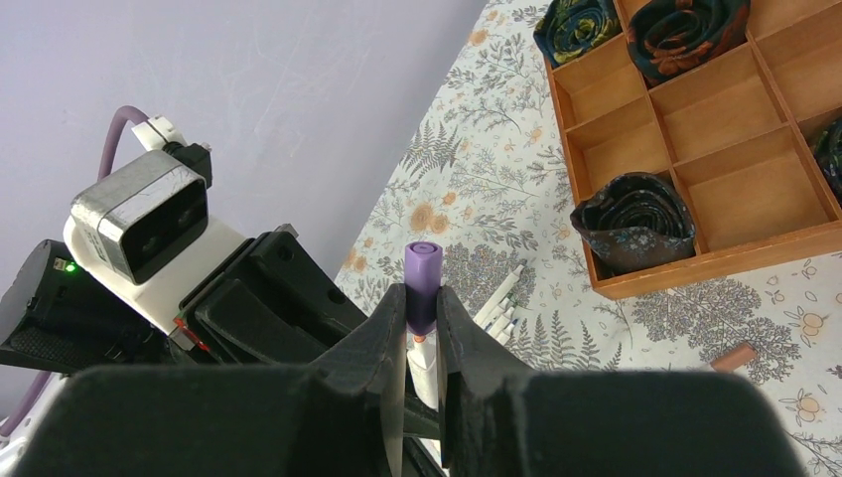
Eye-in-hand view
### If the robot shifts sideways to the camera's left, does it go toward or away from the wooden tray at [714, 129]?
away from

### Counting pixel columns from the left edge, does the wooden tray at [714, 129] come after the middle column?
yes

